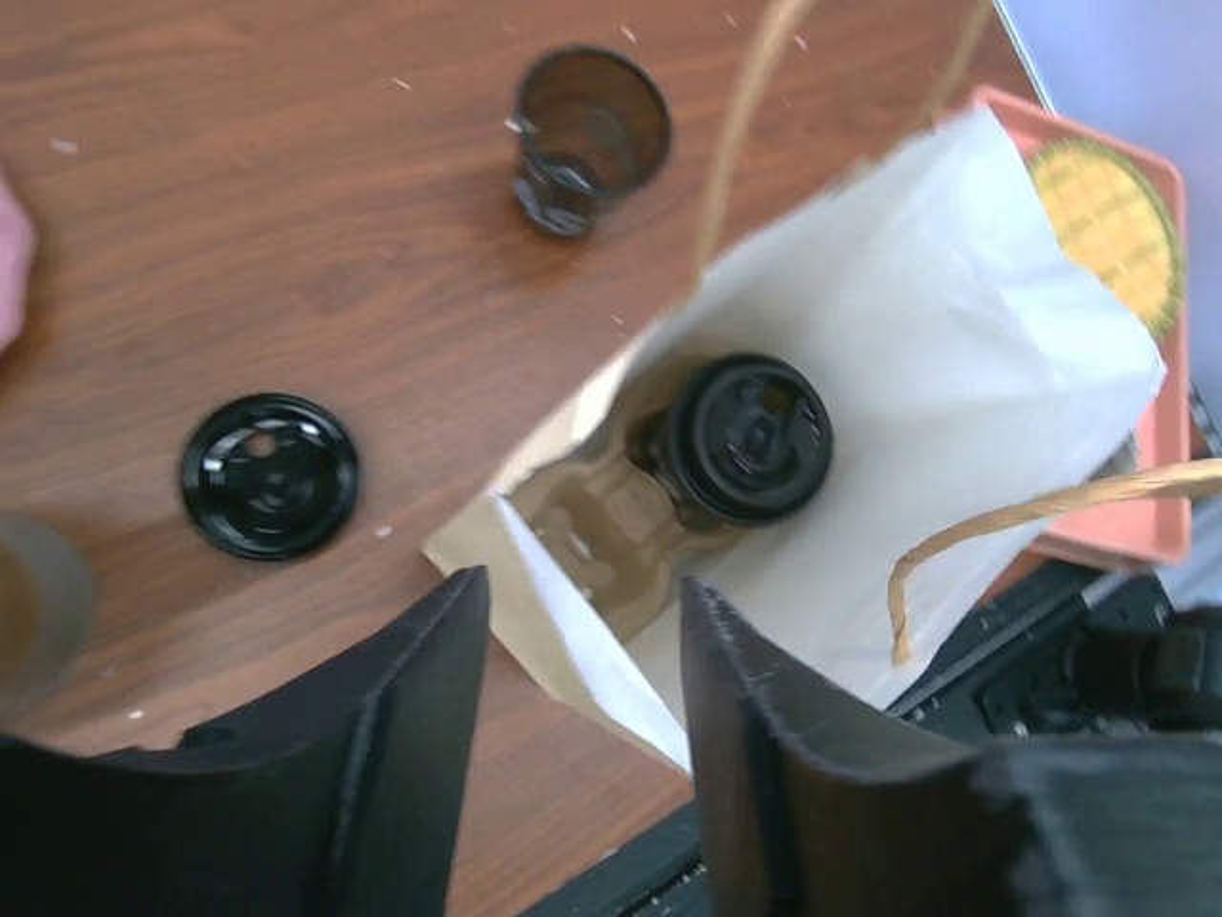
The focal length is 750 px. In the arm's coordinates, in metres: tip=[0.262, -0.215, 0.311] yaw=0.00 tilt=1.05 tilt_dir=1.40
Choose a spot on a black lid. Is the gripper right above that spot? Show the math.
Black lid: pixel (270, 463)
Spot straight below the gripper: (452, 598)
Gap right in the image ≈ -0.102 m
Gap up in the image ≈ 0.071 m
Image right, in the arm's axes = (cos(yaw), sin(yaw)) = (cos(0.00), sin(0.00)) = (1.000, 0.000)
Image up, in the arm's axes = (-sin(yaw), cos(yaw)) = (0.000, 1.000)
Move = gap right × image right + gap up × image up = -0.102 × (1.000, 0.000) + 0.071 × (0.000, 1.000) = (-0.102, 0.071) m
Goal = tip + move = (0.262, -0.215) + (-0.102, 0.071) = (0.160, -0.144) m
Length of the move = √((-0.102)² + 0.071²) = 0.124 m
Lined up (within 0.02 m)? 0.124 ≥ 0.02, so no
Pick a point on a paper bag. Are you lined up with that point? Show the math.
Paper bag: pixel (978, 371)
Spot straight below the gripper: (452, 598)
Gap right in the image ≈ 0.189 m
Gap up in the image ≈ 0.091 m
Image right, in the arm's axes = (cos(yaw), sin(yaw)) = (cos(0.00), sin(0.00)) = (1.000, 0.000)
Image up, in the arm's axes = (-sin(yaw), cos(yaw)) = (0.000, 1.000)
Move = gap right × image right + gap up × image up = 0.189 × (1.000, 0.000) + 0.091 × (0.000, 1.000) = (0.189, 0.091) m
Goal = tip + move = (0.262, -0.215) + (0.189, 0.091) = (0.451, -0.124) m
Length of the move = √(0.189² + 0.091²) = 0.210 m
Lined up (within 0.02 m)? 0.210 ≥ 0.02, so no
